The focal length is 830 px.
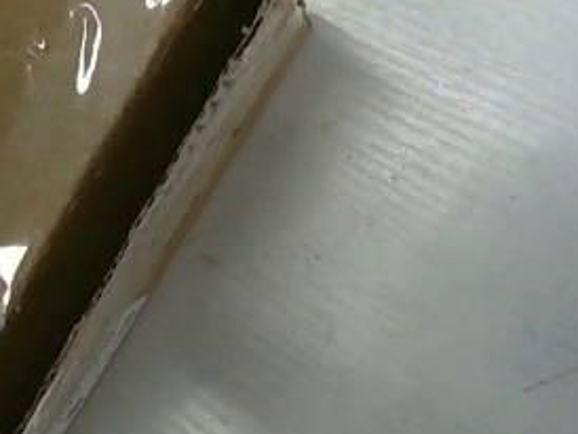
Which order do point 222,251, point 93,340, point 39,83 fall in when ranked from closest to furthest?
point 39,83 → point 93,340 → point 222,251

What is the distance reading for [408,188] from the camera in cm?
18.8

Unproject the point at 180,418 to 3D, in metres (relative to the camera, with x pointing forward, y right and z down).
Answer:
(0.200, -0.026, 0.049)

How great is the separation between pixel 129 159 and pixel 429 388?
0.088 m

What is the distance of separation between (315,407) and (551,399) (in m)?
0.049

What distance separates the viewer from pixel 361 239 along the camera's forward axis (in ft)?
0.623

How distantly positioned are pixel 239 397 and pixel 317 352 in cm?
2.2

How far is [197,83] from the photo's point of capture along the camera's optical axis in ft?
0.479

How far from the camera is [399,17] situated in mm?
187

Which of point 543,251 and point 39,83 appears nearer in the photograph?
point 39,83

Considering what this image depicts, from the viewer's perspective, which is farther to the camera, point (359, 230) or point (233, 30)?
point (359, 230)

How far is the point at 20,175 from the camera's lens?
5.21 inches

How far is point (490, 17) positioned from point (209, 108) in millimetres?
67

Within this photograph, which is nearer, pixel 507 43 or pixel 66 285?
pixel 66 285

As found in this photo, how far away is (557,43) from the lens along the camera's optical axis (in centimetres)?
18.0

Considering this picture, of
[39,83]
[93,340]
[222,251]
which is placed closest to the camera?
[39,83]

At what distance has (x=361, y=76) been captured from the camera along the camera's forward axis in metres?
0.189

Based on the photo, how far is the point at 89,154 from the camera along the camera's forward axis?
13.1 centimetres

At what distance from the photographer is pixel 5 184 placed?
0.436 ft

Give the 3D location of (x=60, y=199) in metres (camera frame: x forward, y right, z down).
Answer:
(0.131, -0.037, -0.003)

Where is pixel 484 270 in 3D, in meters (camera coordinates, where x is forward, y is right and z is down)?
(0.185, 0.041, 0.011)

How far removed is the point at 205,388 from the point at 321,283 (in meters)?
0.038

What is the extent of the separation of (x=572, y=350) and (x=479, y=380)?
19mm
